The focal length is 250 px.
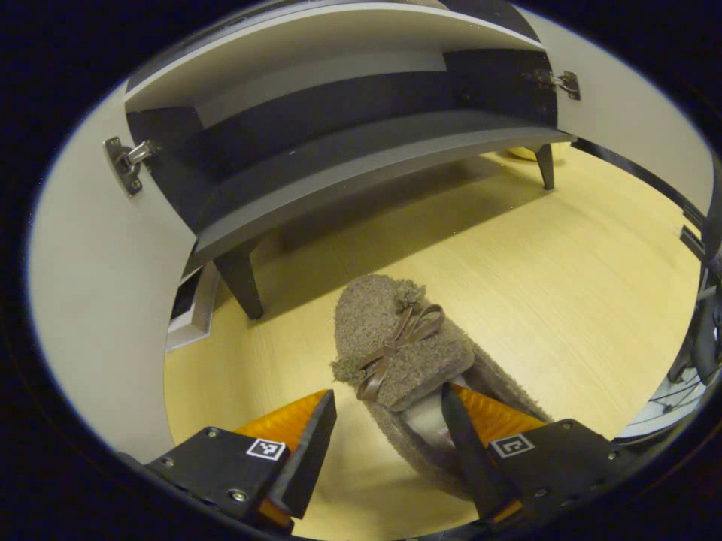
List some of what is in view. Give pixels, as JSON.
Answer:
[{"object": "wooden floor", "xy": [560, 285]}]

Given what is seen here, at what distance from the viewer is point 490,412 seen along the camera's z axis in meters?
0.077

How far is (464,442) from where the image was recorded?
0.069 m

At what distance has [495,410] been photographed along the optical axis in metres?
0.078

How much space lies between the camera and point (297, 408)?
3.71 inches

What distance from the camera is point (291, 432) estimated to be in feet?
0.242
